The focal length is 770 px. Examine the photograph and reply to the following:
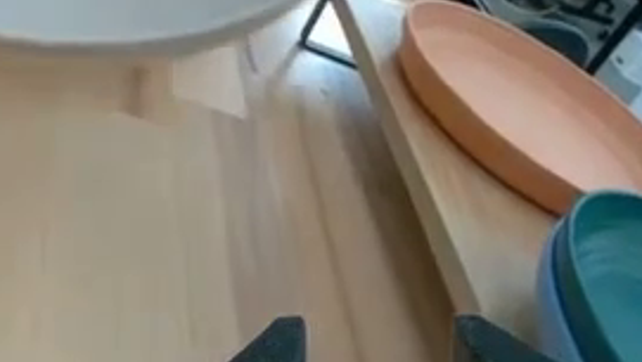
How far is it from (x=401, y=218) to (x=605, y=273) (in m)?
0.101

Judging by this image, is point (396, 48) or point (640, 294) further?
point (396, 48)

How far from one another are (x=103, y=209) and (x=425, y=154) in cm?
14.0

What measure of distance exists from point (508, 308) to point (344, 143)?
0.153 m

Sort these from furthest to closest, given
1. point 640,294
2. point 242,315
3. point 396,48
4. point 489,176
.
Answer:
point 396,48 → point 489,176 → point 640,294 → point 242,315

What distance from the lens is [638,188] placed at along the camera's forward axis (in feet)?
1.375

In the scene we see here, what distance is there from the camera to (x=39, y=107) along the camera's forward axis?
0.995 feet

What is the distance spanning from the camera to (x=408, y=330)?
313 mm

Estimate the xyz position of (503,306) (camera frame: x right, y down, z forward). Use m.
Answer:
(0.066, 0.046, 0.277)

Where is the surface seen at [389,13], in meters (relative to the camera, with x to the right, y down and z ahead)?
(0.041, -0.100, 0.461)

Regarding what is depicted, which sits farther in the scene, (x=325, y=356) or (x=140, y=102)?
(x=140, y=102)

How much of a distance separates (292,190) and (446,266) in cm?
8.8

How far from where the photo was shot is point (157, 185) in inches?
11.97

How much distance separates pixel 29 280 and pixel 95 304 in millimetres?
22

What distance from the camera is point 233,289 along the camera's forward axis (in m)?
0.281

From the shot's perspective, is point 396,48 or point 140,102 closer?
point 140,102

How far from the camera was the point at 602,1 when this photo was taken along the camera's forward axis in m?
3.852

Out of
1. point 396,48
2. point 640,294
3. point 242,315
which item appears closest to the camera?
point 242,315

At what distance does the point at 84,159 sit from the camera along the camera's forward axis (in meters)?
0.294

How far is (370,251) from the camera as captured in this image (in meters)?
0.340

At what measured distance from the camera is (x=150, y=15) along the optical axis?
0.219m

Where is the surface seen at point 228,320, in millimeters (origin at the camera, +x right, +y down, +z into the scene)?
(-32, 49, 267)

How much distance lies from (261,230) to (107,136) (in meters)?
0.073
